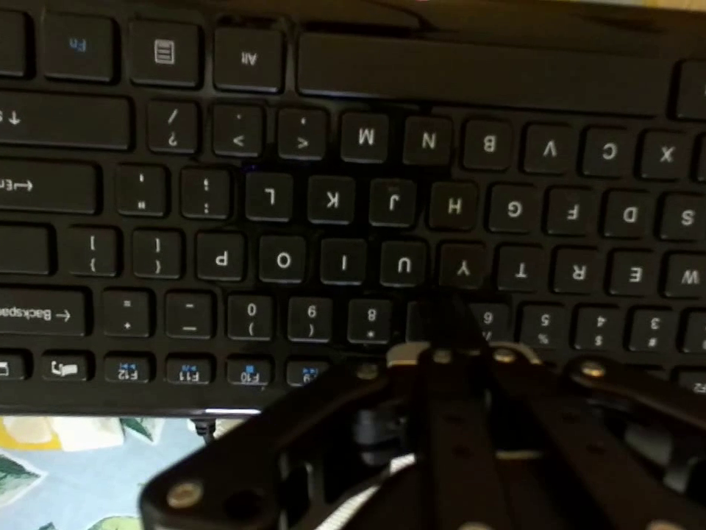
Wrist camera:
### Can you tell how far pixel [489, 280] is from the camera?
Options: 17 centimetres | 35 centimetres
17 centimetres

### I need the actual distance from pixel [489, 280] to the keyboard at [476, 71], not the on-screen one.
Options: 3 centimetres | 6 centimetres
6 centimetres

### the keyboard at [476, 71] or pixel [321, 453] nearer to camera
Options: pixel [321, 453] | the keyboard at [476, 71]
pixel [321, 453]

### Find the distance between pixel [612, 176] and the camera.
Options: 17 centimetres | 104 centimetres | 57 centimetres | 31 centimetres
17 centimetres

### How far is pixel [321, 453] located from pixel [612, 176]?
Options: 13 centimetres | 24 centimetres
13 centimetres

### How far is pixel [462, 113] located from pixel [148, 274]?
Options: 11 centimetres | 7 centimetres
11 centimetres

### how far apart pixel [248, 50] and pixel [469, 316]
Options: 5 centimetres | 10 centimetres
10 centimetres

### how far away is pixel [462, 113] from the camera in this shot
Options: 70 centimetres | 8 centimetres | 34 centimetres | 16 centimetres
16 centimetres

